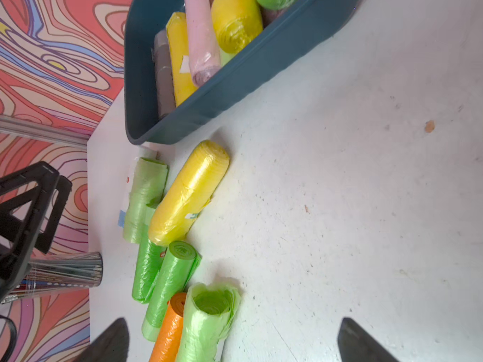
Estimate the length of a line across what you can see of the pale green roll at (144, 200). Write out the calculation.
Actual size ≈ 13.9 cm
Opposite edges: (136, 243), (153, 159)
Size in pixels = √((153 − 136)² + (243 − 159)²) = 86 px
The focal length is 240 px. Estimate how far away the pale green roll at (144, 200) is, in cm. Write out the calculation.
Distance from the camera = focal length × actual size / size in pixels = 240 × 13.9 / 86 = 38.8 cm
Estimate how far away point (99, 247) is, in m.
0.635
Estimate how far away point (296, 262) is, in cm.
24.0
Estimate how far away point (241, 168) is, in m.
0.302
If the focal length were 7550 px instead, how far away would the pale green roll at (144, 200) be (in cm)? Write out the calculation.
Distance from the camera = focal length × actual size / size in pixels = 7550 × 13.9 / 86 = 1220.3 cm
